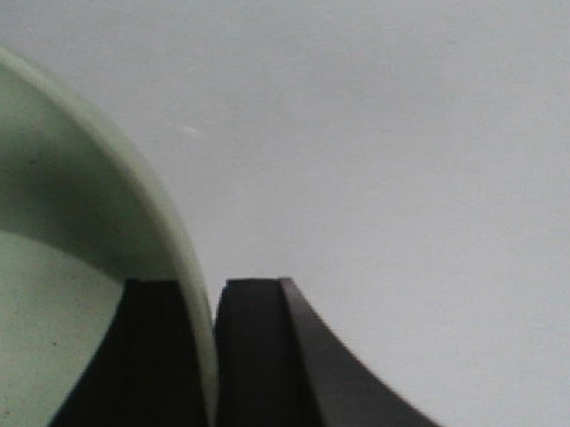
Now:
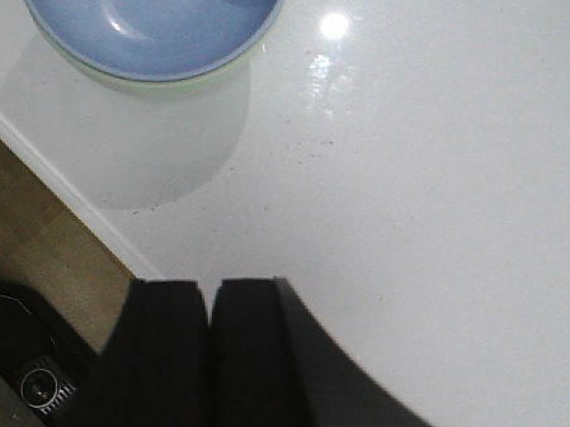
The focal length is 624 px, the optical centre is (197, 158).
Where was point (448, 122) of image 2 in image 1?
[357, 321]
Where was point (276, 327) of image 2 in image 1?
on the gripper
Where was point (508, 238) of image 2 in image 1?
out of view
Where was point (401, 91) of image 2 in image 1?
hidden
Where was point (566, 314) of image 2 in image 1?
out of view
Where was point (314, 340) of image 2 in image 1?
on the gripper
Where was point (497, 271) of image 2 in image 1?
out of view
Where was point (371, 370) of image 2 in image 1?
out of view
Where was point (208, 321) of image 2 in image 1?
on the gripper
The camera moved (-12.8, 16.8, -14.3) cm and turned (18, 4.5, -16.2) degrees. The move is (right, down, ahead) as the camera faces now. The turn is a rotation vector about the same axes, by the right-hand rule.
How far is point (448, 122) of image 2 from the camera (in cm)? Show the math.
In image 1: (357, 321)
Lens distortion: small
With the camera's turn undone = (357, 321) rotated by (-18, -4.5, 16.2) degrees = (238, 590)
Shift in y = 590 - 122 = 468 px
Pixels from centre = 590 - 158 = 432 px
Depth = (focal length · move down - pixels from centre · move ahead) / shift = (624 · 16.8 - 432 · (-14.3)) / 468 = (10483.2 - (-6177.6)) / 468 = 16660.8 / 468 = 35.6 cm
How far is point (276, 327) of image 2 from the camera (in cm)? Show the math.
In image 1: it moves with the camera, so can't triangulate
Depth ≈ 9.4 cm
